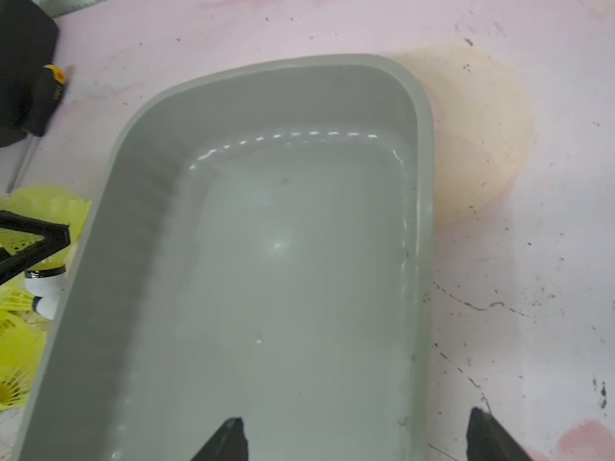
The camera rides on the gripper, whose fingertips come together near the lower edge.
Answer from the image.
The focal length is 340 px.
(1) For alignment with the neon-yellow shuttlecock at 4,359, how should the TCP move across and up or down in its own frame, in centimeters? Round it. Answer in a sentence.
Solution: Aligning the claw with the neon-yellow shuttlecock at 4,359 in the tool frame takes 31 centimeters left and 13 centimeters down.
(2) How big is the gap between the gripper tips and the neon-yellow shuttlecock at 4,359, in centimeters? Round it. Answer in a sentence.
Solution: From the end effector fingertips to the neon-yellow shuttlecock at 4,359 it is 37 centimeters.
